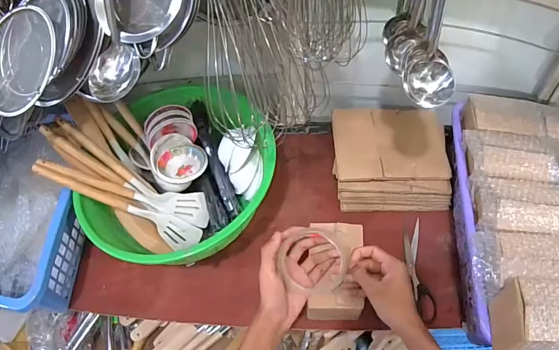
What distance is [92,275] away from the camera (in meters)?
0.650

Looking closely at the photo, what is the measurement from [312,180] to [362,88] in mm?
208

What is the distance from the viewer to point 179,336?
0.917 meters

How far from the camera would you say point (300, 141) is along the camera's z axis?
80.4 centimetres

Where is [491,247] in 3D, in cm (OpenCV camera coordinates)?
(27.5, 8.7, 44.4)

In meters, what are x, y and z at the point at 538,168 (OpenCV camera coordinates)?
(0.386, -0.023, 0.490)

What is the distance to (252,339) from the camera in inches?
17.81

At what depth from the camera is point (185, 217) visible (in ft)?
2.090

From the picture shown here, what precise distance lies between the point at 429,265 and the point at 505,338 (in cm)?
25.3

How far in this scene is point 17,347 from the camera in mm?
822

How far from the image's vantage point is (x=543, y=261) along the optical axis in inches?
16.27

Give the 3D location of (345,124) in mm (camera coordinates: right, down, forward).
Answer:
(123, -96, 716)

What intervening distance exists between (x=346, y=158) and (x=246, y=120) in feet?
0.608

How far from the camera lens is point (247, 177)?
0.668 m

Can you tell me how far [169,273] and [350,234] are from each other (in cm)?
32.6

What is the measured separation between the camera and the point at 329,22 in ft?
1.605
